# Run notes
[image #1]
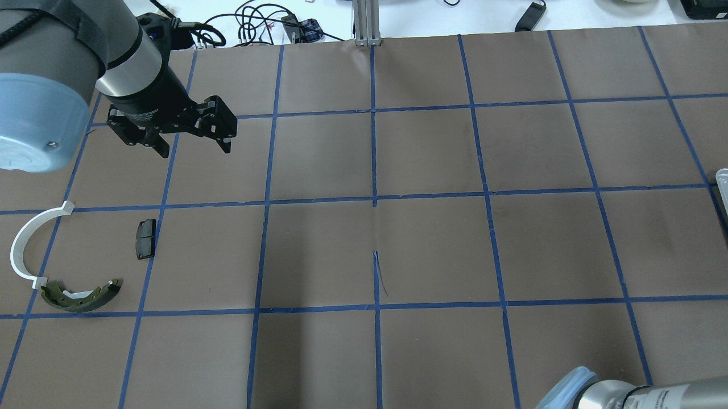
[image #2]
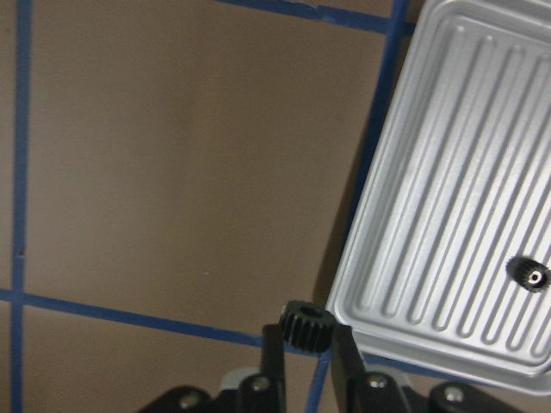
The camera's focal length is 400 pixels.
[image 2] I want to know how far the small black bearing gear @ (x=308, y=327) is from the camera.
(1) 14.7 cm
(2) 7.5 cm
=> 1
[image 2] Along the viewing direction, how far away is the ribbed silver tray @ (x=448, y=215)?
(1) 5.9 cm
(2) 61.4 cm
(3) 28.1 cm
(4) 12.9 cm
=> 3
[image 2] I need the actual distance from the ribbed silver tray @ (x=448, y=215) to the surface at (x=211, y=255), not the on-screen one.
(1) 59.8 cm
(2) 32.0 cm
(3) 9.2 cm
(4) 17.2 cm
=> 4
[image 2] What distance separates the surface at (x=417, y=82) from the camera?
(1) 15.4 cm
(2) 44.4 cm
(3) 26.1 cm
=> 3
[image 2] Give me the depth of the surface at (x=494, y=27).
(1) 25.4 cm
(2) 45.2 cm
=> 1
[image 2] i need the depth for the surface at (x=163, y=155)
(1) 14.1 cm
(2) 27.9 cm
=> 2
